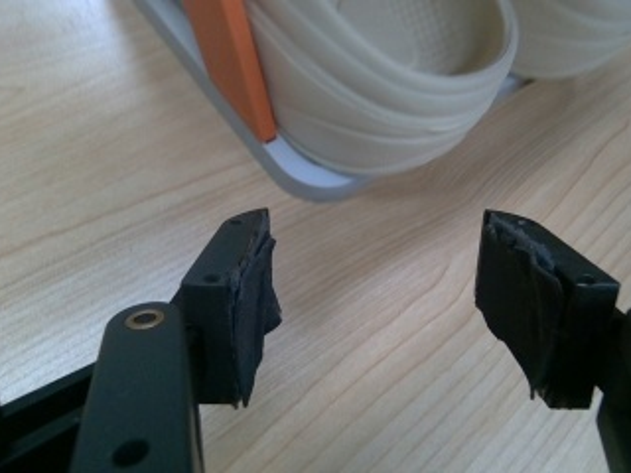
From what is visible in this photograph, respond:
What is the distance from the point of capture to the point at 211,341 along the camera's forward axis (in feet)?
0.243

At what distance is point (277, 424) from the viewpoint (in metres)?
0.137

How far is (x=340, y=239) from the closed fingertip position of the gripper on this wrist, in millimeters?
58

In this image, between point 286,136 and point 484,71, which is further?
point 286,136

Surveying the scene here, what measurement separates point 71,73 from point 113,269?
0.087 metres

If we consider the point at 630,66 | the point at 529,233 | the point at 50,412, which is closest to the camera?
the point at 50,412

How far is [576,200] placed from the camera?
0.661 feet

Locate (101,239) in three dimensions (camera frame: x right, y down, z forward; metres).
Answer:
(-0.074, 0.001, 0.151)

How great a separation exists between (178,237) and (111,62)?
8.5 cm

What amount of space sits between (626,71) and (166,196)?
0.905 ft

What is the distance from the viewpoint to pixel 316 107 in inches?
5.63

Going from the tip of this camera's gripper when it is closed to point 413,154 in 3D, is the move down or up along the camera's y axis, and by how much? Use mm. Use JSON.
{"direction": "up", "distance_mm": 31}

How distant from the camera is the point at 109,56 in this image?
18.2 cm

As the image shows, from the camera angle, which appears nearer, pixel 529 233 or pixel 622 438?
pixel 622 438

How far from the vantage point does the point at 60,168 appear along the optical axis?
0.158m

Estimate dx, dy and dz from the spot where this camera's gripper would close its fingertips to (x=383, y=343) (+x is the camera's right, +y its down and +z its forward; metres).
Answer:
(0.010, 0.037, 0.044)

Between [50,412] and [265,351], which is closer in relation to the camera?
[50,412]

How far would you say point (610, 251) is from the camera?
0.193 m

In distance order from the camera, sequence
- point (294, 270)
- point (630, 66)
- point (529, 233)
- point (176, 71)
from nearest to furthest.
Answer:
point (529, 233), point (294, 270), point (176, 71), point (630, 66)

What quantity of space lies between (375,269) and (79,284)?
0.339ft

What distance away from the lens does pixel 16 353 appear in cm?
13.2

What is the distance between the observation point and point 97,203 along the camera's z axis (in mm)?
155

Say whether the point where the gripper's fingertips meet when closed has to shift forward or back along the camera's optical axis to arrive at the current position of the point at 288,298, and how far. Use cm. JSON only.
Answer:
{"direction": "forward", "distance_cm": 4.4}

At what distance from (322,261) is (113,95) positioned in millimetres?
107

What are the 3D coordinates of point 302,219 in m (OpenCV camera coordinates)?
(-0.005, -0.007, 0.169)

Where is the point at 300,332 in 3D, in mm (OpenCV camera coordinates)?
(-5, 34, 151)

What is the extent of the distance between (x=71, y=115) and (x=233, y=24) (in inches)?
3.00
